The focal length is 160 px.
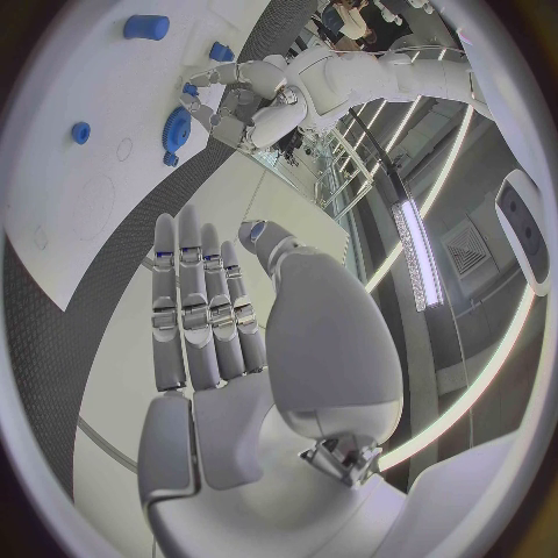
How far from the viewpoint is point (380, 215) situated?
1905 mm

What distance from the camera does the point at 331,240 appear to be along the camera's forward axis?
3.570ft

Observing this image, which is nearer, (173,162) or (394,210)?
(173,162)

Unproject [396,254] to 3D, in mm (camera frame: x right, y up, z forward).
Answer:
(1431, 227, 1478)

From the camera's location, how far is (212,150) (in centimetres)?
38.4

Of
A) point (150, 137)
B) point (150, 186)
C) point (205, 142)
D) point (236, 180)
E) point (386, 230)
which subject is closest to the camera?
point (150, 137)

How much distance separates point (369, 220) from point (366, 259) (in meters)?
0.533

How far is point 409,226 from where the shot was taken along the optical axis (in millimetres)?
447

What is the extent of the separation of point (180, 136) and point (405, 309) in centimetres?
203.6

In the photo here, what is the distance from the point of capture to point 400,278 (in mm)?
1480

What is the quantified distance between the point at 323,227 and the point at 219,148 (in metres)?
0.821

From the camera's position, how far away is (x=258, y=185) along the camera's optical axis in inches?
35.38

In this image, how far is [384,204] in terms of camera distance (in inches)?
73.90

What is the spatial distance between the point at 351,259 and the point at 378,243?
0.434 metres

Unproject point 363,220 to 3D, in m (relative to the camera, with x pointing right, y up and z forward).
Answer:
(1.411, 0.731, 2.163)

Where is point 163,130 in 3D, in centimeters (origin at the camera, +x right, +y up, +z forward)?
(-15.8, 17.0, 15.3)

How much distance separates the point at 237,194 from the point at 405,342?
1.930 meters

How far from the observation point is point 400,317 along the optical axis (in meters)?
1.395

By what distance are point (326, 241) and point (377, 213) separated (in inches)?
62.22

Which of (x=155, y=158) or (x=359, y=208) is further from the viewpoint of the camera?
(x=359, y=208)

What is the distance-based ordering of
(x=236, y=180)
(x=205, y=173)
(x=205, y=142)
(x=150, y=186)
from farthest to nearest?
(x=236, y=180)
(x=205, y=173)
(x=205, y=142)
(x=150, y=186)

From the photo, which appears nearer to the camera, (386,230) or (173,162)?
(173,162)

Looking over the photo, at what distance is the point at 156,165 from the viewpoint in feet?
0.606
